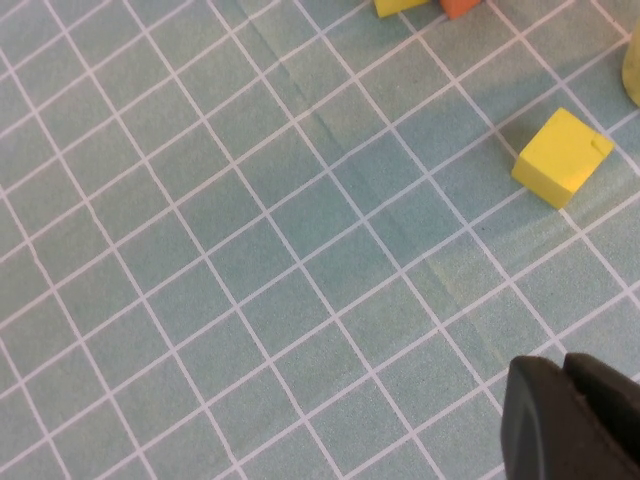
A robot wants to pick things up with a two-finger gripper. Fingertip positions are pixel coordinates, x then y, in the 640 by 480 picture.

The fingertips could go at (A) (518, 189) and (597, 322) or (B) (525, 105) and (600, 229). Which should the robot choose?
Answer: B

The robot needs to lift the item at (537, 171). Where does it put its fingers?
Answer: [[514, 137], [599, 197]]

